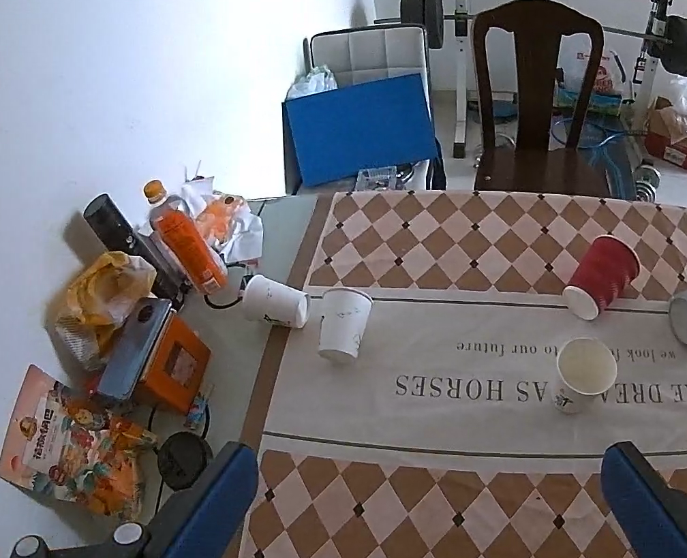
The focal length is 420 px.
Q1. what depth is the spot at (599, 554) at
Give it in inches.
A1. That's 13.2 in.

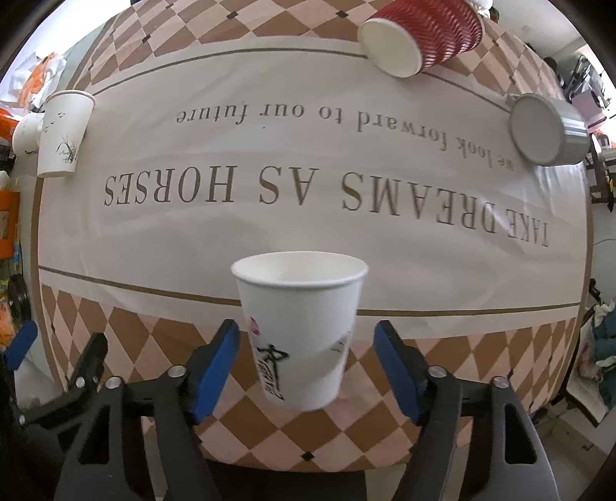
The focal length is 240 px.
Q2. what depth is the spot at (182, 297) at
Give it in inches.
A2. That's 6.7 in.

